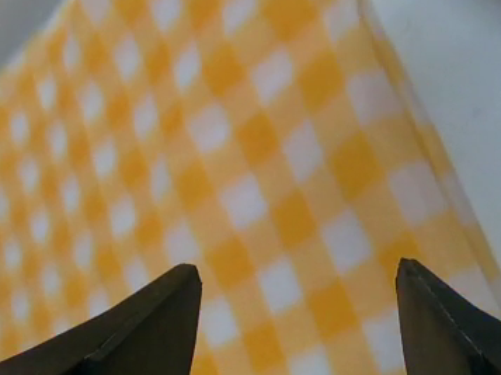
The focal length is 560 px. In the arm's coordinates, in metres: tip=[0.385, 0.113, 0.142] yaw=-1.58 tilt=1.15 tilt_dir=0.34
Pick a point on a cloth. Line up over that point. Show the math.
Cloth: at (216, 183)
Where the gripper would land: (468, 278)
Offset right in the image ≈ -0.143 m
Offset up in the image ≈ 0.058 m
Image right, in the arm's axes = (cos(yaw), sin(yaw)) = (cos(-1.58), sin(-1.58)) = (-0.009, -1.000)
Image up, in the arm's axes = (-sin(yaw), cos(yaw)) = (1.000, -0.009)
Move = offset right × image right + offset up × image up = -0.143 × (-0.009, -1.000) + 0.058 × (1.000, -0.009) = (0.059, 0.142) m
New position = tip + move = (0.385, 0.113) + (0.059, 0.142) = (0.444, 0.255) m
Length of the move = √(0.059² + 0.142²) = 0.154 m
Lined up before moving (within 0.02 m)? 0.154 ≥ 0.02, so no
